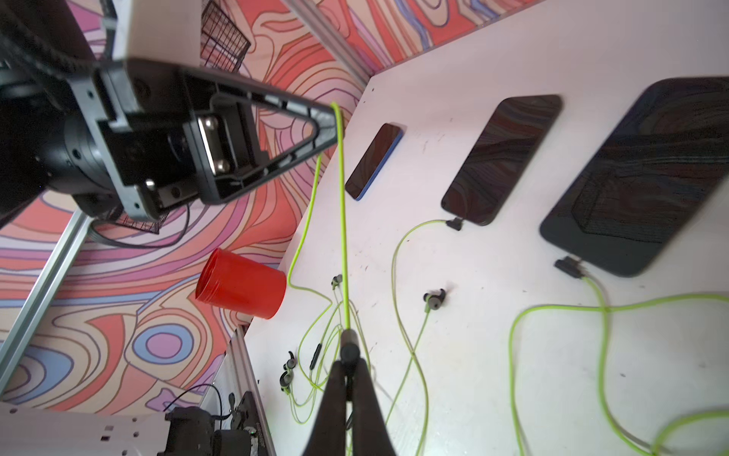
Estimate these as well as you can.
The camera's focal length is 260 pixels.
<question>How far is the point at (295, 16) from me, looking through this camera?</question>
<answer>I'd estimate 62 cm.</answer>
<question>What's the distance from my viewpoint to the point at (587, 175)?</question>
<answer>I'd say 23 cm.</answer>
<question>depth from camera for the point at (474, 265)</question>
<answer>About 28 cm from the camera.</answer>
